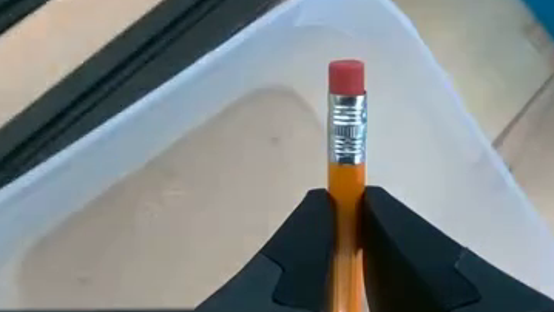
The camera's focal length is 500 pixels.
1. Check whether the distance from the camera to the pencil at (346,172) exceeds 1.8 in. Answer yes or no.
Yes
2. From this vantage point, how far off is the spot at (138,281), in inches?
6.0 in
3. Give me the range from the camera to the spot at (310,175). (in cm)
16.7 cm
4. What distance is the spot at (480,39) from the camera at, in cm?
18.8 cm
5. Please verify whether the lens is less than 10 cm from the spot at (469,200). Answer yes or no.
No
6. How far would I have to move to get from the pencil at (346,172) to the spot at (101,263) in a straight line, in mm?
88 mm
